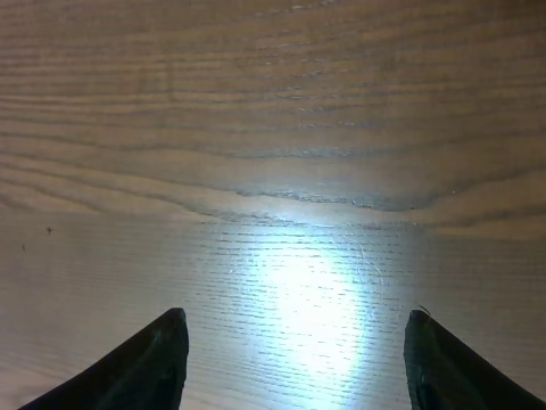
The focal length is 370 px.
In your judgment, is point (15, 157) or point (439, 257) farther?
point (15, 157)

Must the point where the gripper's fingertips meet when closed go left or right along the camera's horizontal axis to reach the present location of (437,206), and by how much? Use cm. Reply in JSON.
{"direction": "right", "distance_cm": 9.4}

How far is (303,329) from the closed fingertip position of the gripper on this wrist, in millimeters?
190

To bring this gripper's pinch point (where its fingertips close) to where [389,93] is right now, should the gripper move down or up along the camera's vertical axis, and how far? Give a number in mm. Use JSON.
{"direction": "up", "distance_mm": 98}

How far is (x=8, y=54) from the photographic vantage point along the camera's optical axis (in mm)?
281

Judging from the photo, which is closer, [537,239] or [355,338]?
[537,239]

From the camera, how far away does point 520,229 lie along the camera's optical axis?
0.679 ft

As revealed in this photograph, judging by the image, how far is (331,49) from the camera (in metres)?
0.21

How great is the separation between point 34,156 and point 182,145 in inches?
5.28

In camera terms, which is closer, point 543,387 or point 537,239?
point 537,239

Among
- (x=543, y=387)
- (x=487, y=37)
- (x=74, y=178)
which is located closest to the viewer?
(x=487, y=37)

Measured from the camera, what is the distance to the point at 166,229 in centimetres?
28.5

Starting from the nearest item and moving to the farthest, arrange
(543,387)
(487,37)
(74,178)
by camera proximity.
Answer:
(487,37), (543,387), (74,178)

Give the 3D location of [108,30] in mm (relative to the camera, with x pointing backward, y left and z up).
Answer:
(-251, 109, 116)

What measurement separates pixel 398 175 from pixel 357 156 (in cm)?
2.7

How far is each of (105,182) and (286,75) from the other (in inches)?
6.42

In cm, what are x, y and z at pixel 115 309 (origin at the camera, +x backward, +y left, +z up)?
(-32.7, 13.5, -9.0)

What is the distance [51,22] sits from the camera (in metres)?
0.26

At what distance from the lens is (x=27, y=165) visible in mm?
309

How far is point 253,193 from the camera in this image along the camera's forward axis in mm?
254

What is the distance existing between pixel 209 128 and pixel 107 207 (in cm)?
11.3

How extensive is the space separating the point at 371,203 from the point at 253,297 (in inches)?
4.55

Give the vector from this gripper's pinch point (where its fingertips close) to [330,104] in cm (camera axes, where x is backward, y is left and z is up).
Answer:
(-12.6, -2.9, 9.5)

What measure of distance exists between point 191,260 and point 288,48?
167mm

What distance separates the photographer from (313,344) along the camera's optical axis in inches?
10.84

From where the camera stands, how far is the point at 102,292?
1.067ft

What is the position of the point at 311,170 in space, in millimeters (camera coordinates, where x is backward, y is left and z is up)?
(-237, -25, 22)
